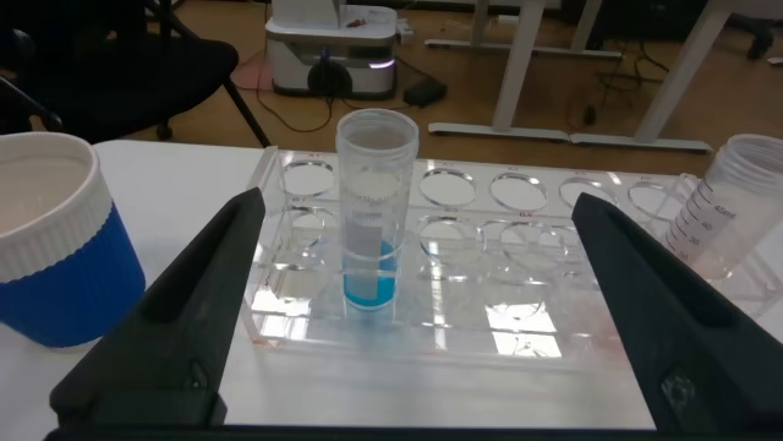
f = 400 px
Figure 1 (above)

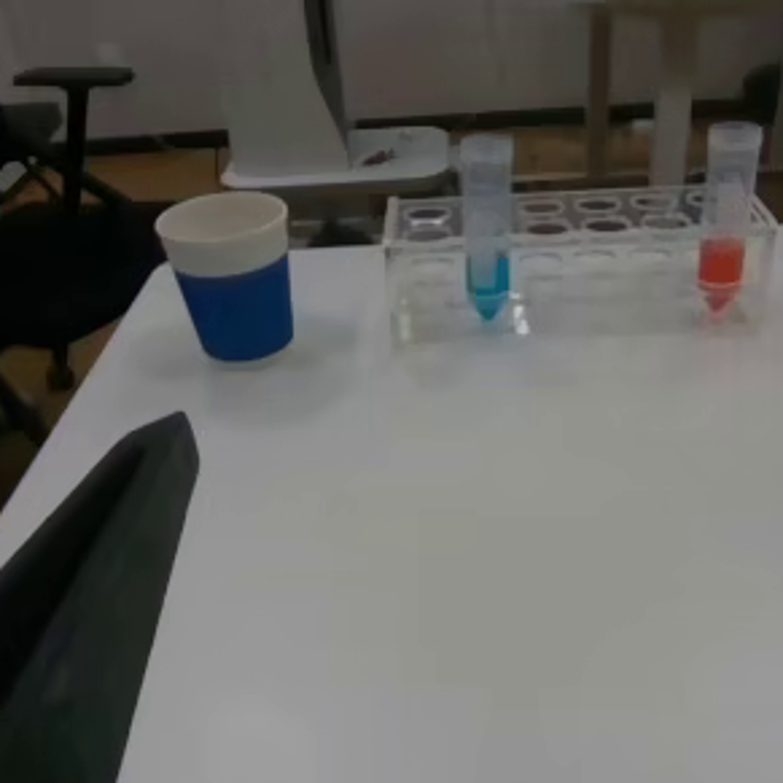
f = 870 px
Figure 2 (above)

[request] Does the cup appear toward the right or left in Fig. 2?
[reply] Left.
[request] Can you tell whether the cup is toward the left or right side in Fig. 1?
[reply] Left.
